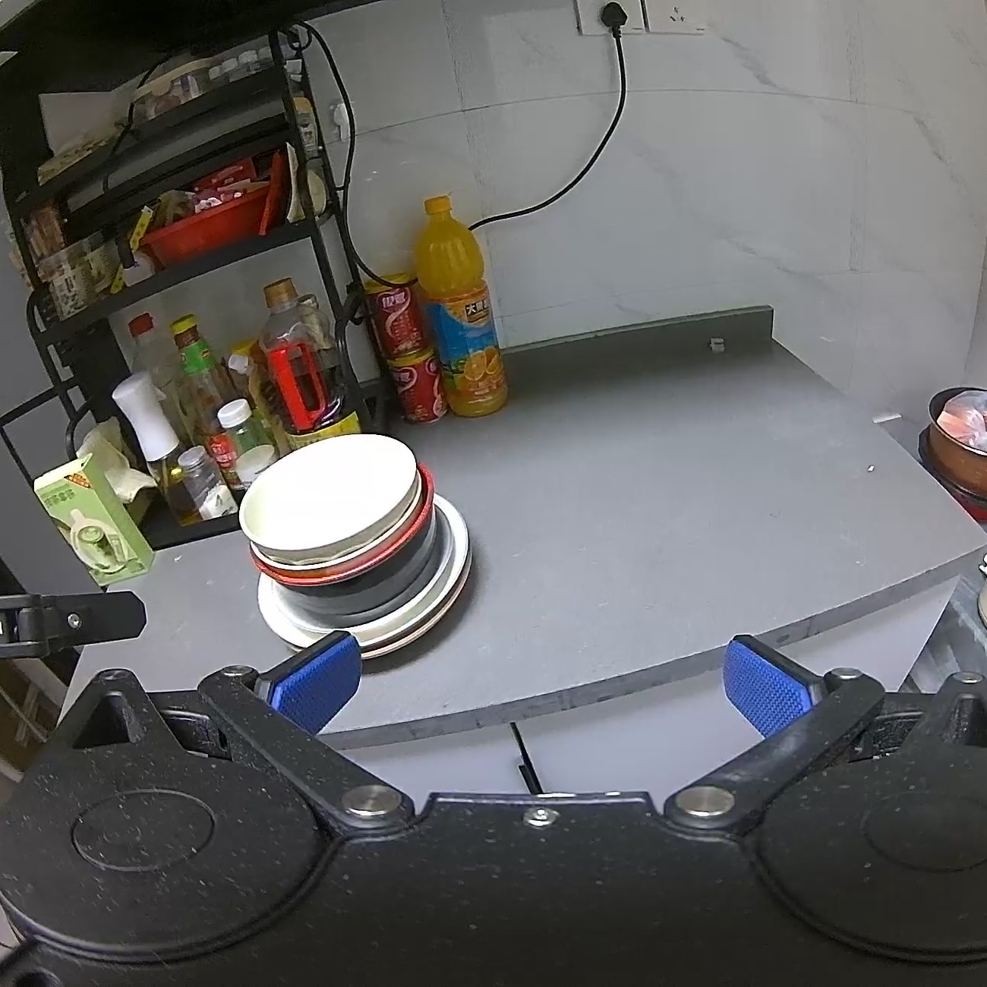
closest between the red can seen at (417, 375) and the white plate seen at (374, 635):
the white plate
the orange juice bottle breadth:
7.6 cm
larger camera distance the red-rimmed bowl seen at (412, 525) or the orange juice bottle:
the orange juice bottle
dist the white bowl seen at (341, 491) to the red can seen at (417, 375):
30.0 cm
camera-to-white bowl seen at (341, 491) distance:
43.3 cm
